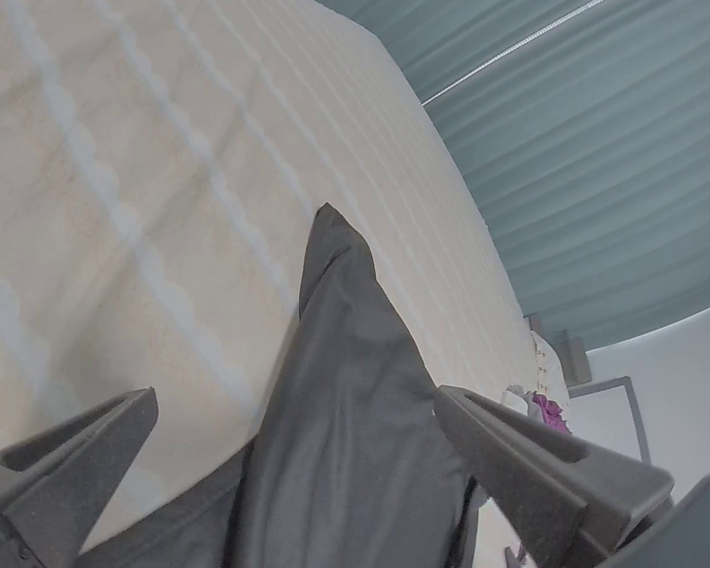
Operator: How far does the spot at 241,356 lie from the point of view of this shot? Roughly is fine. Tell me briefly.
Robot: Close to 17 cm.
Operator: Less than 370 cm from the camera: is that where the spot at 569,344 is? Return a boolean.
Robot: True
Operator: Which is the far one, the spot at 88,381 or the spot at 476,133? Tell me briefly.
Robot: The spot at 476,133 is deeper.
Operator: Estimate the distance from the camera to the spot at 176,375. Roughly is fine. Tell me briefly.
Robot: Roughly 14 cm from the viewpoint.
